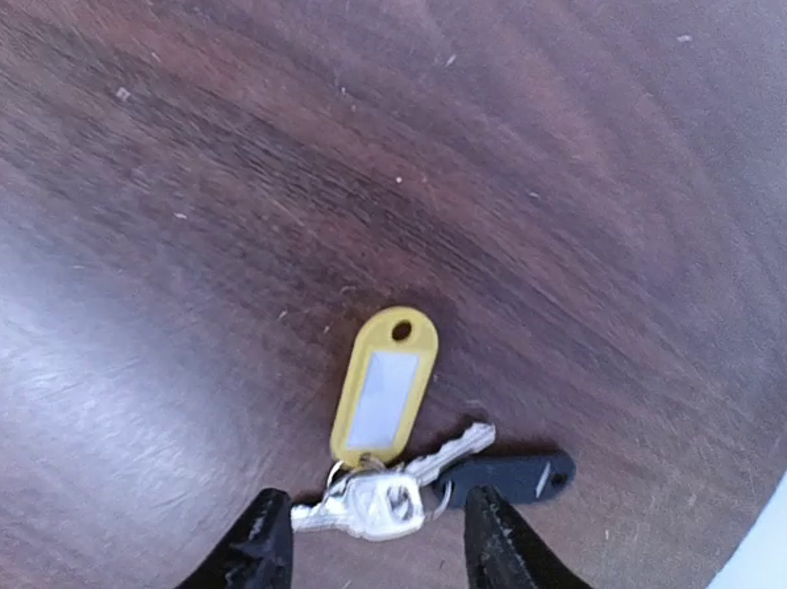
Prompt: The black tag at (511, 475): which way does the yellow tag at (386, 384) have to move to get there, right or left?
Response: Right.

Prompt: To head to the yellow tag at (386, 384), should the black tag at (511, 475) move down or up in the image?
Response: Up.

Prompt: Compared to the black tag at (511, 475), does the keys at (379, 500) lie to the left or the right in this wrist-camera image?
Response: Left.

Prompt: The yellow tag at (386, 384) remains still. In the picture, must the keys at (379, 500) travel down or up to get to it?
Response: Up.

